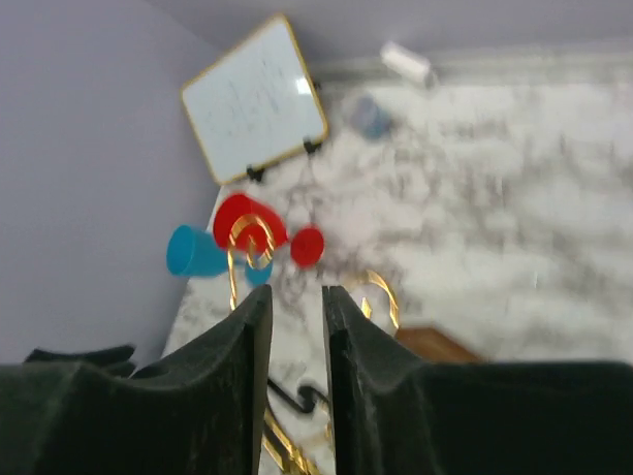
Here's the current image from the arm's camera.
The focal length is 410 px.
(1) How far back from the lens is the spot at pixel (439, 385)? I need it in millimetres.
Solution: 34 mm.
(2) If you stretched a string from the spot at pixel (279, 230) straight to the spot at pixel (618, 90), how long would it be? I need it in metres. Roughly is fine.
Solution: 0.44 m.
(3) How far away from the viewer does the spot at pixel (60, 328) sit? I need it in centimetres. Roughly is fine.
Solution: 77 cm.
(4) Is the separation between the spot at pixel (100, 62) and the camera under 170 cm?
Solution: Yes.
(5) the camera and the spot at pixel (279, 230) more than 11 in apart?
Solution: Yes.
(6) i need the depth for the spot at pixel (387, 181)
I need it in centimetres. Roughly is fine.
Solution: 61 cm.
